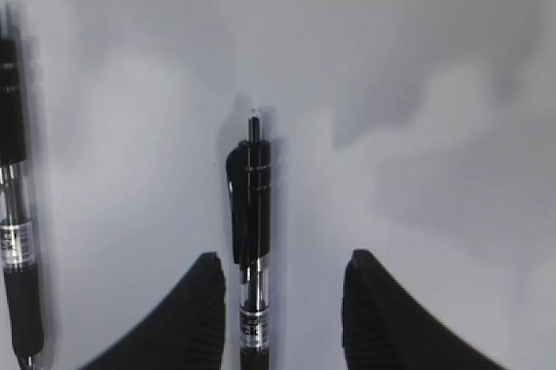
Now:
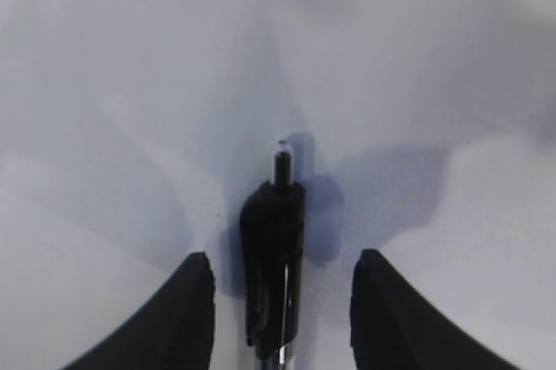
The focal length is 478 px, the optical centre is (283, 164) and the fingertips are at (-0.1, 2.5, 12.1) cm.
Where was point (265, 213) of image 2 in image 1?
[243, 158]
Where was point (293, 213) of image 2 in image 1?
[263, 159]
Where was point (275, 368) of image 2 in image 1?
[253, 276]
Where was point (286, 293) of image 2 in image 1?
[260, 217]
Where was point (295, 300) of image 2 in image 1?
[267, 224]
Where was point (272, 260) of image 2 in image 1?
[248, 192]
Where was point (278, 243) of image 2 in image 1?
[253, 181]
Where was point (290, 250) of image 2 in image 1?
[261, 185]
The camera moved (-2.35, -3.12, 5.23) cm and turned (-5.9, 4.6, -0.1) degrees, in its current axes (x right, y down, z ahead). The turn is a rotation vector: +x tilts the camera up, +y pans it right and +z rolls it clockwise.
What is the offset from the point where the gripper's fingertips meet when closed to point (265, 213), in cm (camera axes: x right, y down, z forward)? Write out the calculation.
In image 1: (243, 158)
Lens distortion: small
Corrected for the turn = (243, 158) rotated by (5.9, -4.6, 0.1) degrees = (204, 108)
Disparity in y = 108 - 213 = -105 px
Pixels from centre = 108 - 164 = -56 px
Depth = (focal length * move down - pixels from centre * move ahead) / disparity = (478 * (-3.12) - (-56) * 5.23) / (-105) = (-1491.36 - (-292.88)) / (-105) = -1198.48 / (-105) = 11.4 cm
Right of the camera = (x - centre x) * depth / focal length = (265 - 283) * 11.4 / 478 = -0.4 cm
Down from the camera = (y - centre y) * depth / focal length = (213 - 164) * 11.4 / 478 = 1.2 cm
Offset = (right, down, depth) - fingertips = (-0.4, 1.2, 11.4) - (-0.1, 2.5, 12.1) = (-0.3, -1.3, -0.7) cm
Between the fingers? maybe
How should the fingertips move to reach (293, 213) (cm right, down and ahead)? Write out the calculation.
In image 1: (263, 159)
Lens distortion: small
Corrected for the turn = (263, 159) rotated by (5.9, -4.6, 0.1) degrees = (224, 109)
Disparity in y = 109 - 213 = -104 px
Pixels from centre = 109 - 164 = -55 px
Depth = (focal length * move down - pixels from centre * move ahead) / disparity = (478 * (-3.12) - (-55) * 5.23) / (-104) = (-1491.36 - (-287.65)) / (-104) = -1203.71 / (-104) = 11.6 cm
Right of the camera = (x - centre x) * depth / focal length = (293 - 283) * 11.6 / 478 = 0.2 cm
Down from the camera = (y - centre y) * depth / focal length = (213 - 164) * 11.6 / 478 = 1.2 cm
Offset = (right, down, depth) - fingertips = (0.2, 1.2, 11.6) - (-0.1, 2.5, 12.1) = (0.3, -1.3, -0.5) cm
Between the fingers? maybe
